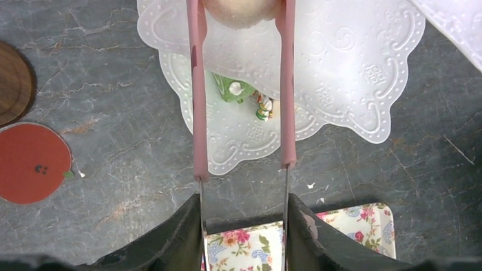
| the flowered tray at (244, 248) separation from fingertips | 232 mm |
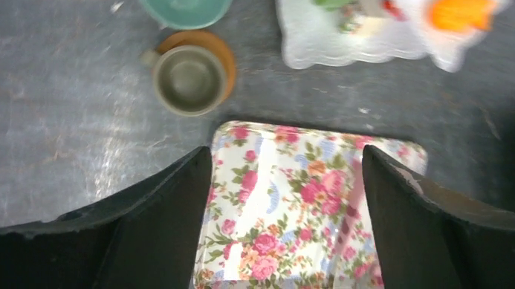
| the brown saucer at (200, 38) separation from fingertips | 244 mm |
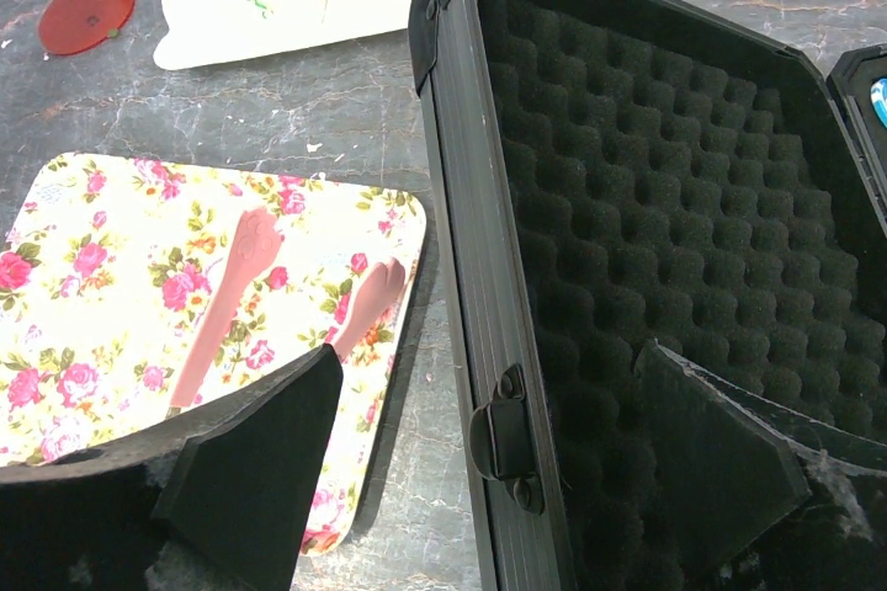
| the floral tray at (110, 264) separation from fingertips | 339 mm |
